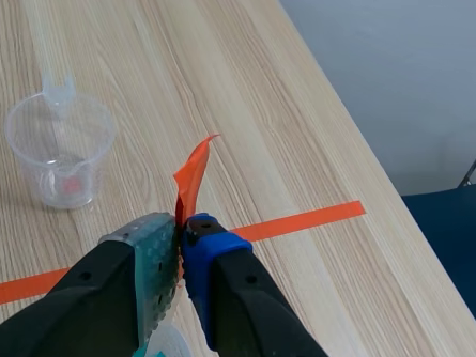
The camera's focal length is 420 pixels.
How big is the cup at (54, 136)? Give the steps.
Actual size ~ 10.1 cm
Edges: (20, 102), (100, 182)
Size in the image = sqrt((100 - 20)**2 + (182 - 102)**2) = 113 px
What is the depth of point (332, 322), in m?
0.436
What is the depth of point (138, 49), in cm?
55.8
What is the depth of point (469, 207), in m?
0.912
